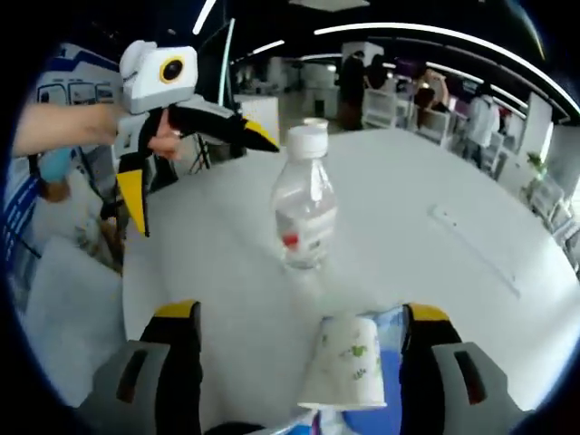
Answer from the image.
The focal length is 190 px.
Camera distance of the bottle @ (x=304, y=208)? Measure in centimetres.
16cm.
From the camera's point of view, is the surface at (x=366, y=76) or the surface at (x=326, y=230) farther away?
The surface at (x=366, y=76).
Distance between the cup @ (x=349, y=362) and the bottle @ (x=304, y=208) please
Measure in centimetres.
13cm.
